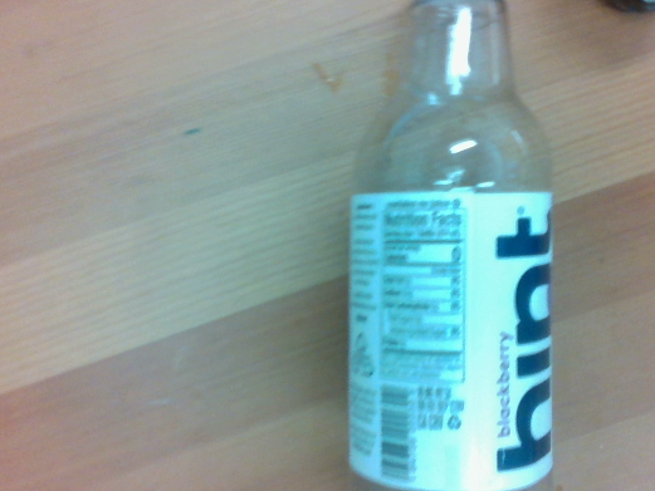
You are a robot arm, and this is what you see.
Q: camera to the point at (560, 407) distance pls
Measure in cm. Answer in JSON.
A: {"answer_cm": 27.0}
Q: Please tell me the depth of the point at (159, 275) as seen from the camera. Measure in cm. Answer in JSON.
A: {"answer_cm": 27.0}
Q: How much is the distance from the point at (636, 320) to the point at (215, 167) (cm)? Answer in JSON.
A: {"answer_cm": 15.9}
Q: From this vantage point, how far off is the point at (387, 6) (cm)? Answer in JSON.
A: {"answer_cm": 27.2}
Q: The point at (215, 167): more than 50 cm from the lens or not? Answer in JSON.
A: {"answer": false}
Q: Does the point at (555, 30) fall at a range of less than 40 cm from the camera? Answer in JSON.
A: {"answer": true}
